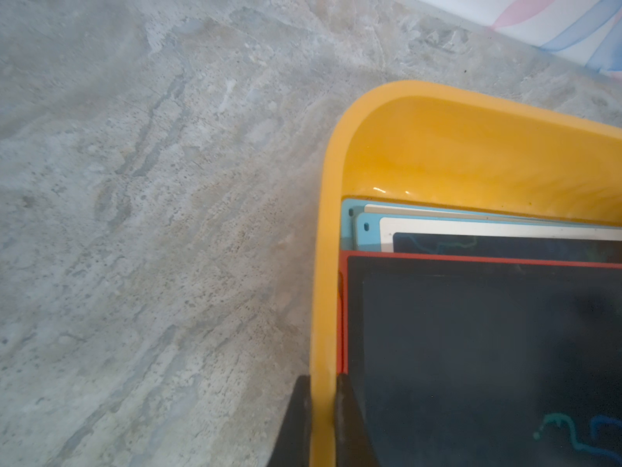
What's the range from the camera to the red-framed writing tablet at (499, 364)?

Maybe 6.0 in.

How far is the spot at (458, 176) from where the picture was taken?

6.8 in, roughly.

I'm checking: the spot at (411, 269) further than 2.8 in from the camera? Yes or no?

yes

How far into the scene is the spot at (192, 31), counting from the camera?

Approximately 7.1 in.

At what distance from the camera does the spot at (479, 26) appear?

Close to 9.8 in.

